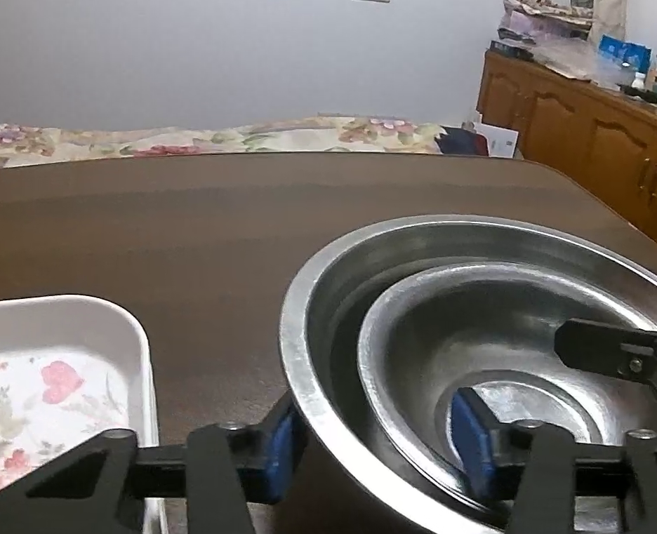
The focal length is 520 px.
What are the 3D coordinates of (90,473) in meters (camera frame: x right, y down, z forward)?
(-0.046, 0.038, 0.087)

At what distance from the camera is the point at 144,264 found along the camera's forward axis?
0.281 meters

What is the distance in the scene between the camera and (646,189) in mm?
1328

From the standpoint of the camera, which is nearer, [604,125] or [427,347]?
[427,347]

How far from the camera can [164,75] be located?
1.966m

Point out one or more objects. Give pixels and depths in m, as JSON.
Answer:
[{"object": "bed", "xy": [213, 137], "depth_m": 1.374}, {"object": "small bowl", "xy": [521, 325], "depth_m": 0.204}, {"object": "cabinet", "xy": [625, 143], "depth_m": 1.401}, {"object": "big bowl", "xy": [325, 299], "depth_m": 0.173}, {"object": "white floral tray", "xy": [29, 312], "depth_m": 0.193}]

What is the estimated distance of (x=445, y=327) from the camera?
195 millimetres

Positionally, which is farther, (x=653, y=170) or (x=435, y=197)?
(x=653, y=170)

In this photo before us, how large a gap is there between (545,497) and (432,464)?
54 millimetres

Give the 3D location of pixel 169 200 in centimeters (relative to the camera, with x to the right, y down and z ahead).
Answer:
(-11.3, -4.7, 35.9)

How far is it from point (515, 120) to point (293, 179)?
1.882 metres

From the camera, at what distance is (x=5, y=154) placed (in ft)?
3.632

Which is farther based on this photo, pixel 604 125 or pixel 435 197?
pixel 604 125

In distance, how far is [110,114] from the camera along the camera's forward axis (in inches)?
78.28

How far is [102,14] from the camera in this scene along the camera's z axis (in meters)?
1.772

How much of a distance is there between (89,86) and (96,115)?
12.8 cm

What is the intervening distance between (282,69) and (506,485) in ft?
7.131

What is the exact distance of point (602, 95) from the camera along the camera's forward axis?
1.481m
